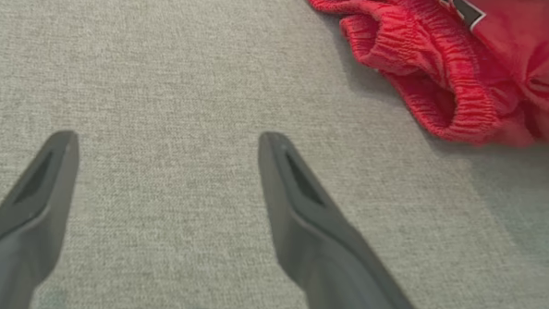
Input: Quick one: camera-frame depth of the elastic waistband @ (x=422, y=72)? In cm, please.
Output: approx. 25.3cm
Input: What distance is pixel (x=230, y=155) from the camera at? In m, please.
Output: approx. 0.191m
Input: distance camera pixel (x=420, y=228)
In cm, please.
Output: approx. 21.0cm
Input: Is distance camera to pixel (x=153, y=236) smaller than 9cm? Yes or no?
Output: no
